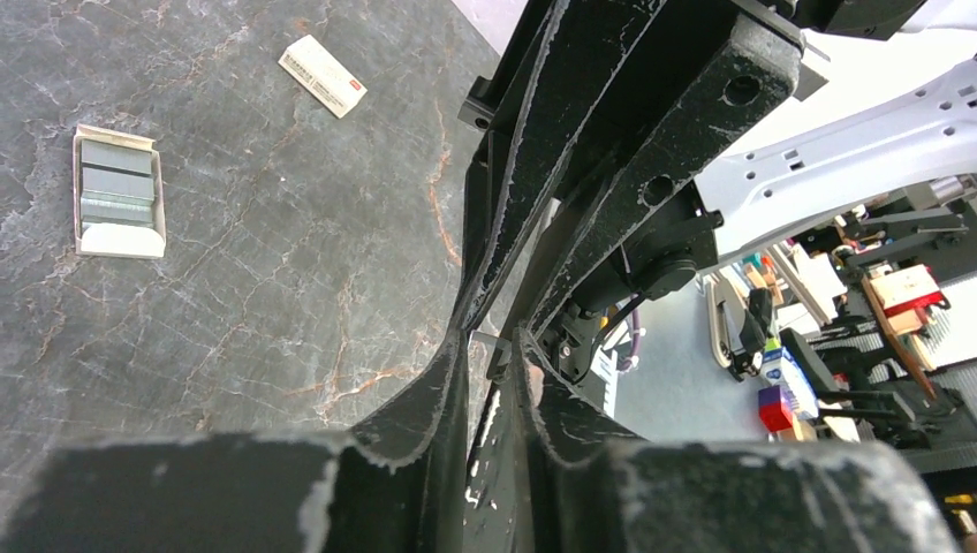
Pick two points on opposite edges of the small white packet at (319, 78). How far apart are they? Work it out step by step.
Actual span ~ 3.1 cm
Opposite edges: (307, 91), (336, 61)
Span in the image = sqrt((336 - 307)**2 + (91 - 61)**2) = 42 px
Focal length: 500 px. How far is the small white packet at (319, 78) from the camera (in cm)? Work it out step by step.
Depth = focal length * actual span / span in the image = 500 * 3.1 / 42 = 36.9 cm
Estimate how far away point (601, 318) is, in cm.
48.9
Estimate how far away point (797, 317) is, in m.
2.13
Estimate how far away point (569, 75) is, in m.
0.12
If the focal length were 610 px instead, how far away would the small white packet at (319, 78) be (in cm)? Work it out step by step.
Depth = focal length * actual span / span in the image = 610 * 3.1 / 42 = 45.0 cm
